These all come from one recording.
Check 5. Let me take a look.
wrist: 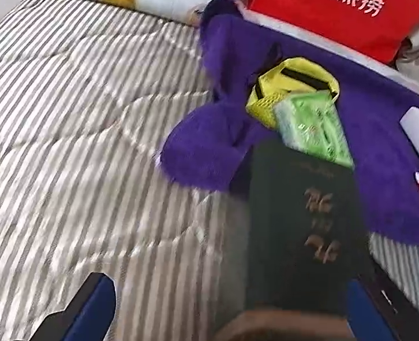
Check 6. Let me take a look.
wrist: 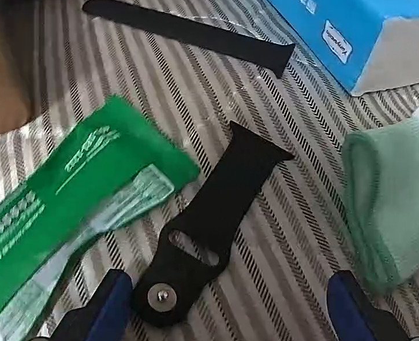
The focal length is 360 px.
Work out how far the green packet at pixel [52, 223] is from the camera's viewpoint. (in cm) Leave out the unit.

12.9

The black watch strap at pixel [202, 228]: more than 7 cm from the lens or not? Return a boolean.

true

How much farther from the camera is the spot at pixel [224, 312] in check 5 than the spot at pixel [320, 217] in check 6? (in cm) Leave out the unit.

4.0

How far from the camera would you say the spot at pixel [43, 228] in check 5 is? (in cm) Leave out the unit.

20.7

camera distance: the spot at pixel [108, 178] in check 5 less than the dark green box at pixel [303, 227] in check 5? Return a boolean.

false

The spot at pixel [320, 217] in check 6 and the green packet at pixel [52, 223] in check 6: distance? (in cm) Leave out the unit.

11.0

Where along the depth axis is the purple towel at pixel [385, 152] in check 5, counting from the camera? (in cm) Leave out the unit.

35.3

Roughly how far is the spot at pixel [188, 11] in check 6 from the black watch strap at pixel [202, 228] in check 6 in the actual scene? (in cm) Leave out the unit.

14.1

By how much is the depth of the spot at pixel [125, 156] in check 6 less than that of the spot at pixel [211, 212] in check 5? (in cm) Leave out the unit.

10.7

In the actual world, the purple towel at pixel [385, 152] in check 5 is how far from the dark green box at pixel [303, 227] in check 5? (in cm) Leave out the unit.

22.6

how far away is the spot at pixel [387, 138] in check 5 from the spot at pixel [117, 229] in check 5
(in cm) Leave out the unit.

31.1

